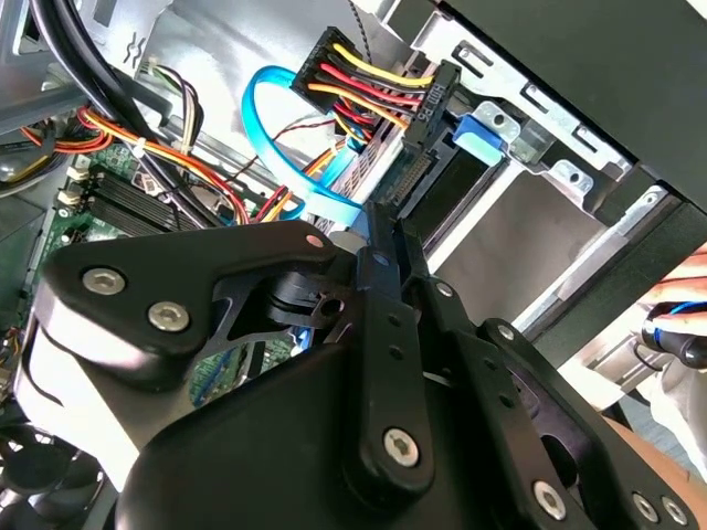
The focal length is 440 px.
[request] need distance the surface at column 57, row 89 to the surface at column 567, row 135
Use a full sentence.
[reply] The surface at column 57, row 89 and the surface at column 567, row 135 sit about 25 cm from each other.
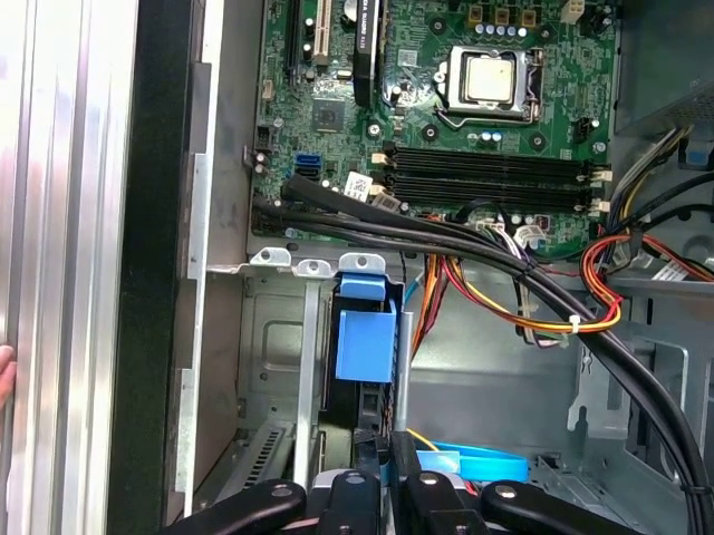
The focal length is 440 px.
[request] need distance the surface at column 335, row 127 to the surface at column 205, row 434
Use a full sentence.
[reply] The surface at column 335, row 127 and the surface at column 205, row 434 sit about 21 cm from each other.
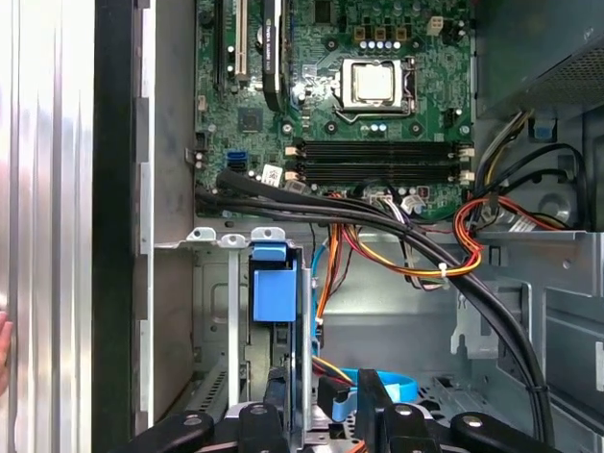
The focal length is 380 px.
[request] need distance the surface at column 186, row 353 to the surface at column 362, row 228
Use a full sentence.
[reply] The surface at column 186, row 353 and the surface at column 362, row 228 sit about 19 cm from each other.
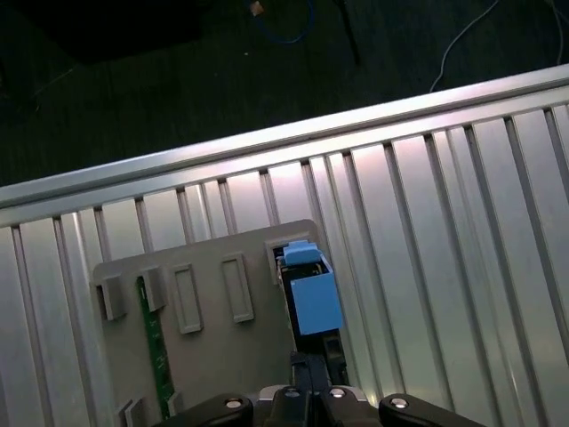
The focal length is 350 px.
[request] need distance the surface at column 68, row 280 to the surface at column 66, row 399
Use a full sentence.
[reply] The surface at column 68, row 280 and the surface at column 66, row 399 sit about 11 cm from each other.
